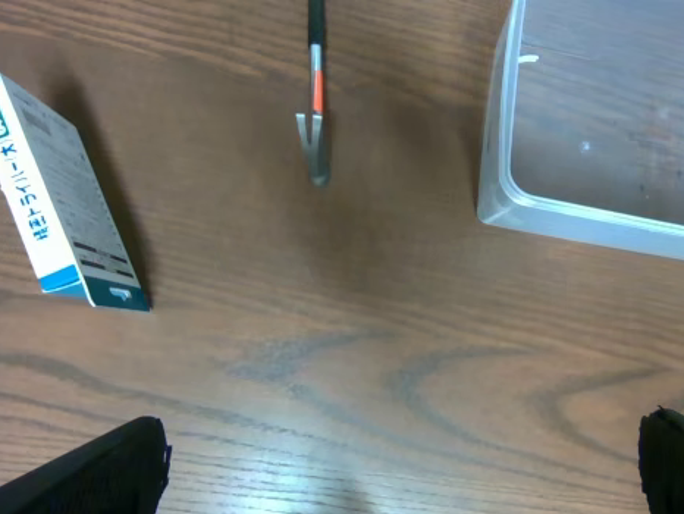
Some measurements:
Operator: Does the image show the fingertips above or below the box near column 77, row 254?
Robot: Below.
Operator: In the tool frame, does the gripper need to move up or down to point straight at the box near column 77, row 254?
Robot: down
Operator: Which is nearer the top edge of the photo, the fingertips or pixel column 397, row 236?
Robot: Pixel column 397, row 236.
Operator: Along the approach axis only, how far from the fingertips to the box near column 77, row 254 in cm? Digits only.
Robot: 16.7
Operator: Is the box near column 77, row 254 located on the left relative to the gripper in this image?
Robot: Yes.
